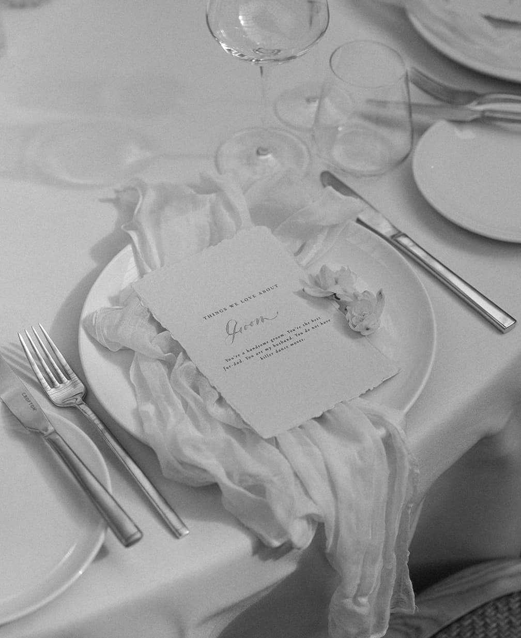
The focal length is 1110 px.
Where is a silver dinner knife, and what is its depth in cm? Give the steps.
Position in the image: (423, 256)
Opposite edges: (320, 174), (511, 327)
Apparent size = √((511 − 320)² + (327 − 174)²) = 245 px
True size ≈ 20.0 cm
Depth = focal length × true size ÷ apparent size = 1110 × 20.0 ÷ 245 = 90.6 cm
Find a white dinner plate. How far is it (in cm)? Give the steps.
Position in the image: (349, 252)
Opposite edges: (79, 349), (431, 310)
Apparent size = √((431 − 79)² + (349 − 310)²) = 354 px
True size ≈ 26.6 cm
Depth = focal length × true size ÷ apparent size = 1110 × 26.6 ÷ 354 = 83.4 cm
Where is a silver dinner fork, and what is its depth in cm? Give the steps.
Position in the image: (73, 398)
Opposite edges: (19, 333), (184, 534)
Apparent size = √((184 − 19)² + (534 − 333)²) = 260 px
True size ≈ 18.9 cm
Depth = focal length × true size ÷ apparent size = 1110 × 18.9 ÷ 260 = 80.7 cm
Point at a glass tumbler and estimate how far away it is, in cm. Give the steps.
Position in the image: (364, 110)
Opposite edges: (360, 174), (368, 40)
Apparent size = √((368 − 360)² + (174 − 40)²) = 134 px
True size ≈ 12.0 cm
Depth = focal length × true size ÷ apparent size = 1110 × 12.0 ÷ 134 = 99.4 cm
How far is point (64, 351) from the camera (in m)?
0.85
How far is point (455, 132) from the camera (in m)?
1.02
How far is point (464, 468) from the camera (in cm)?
95.5
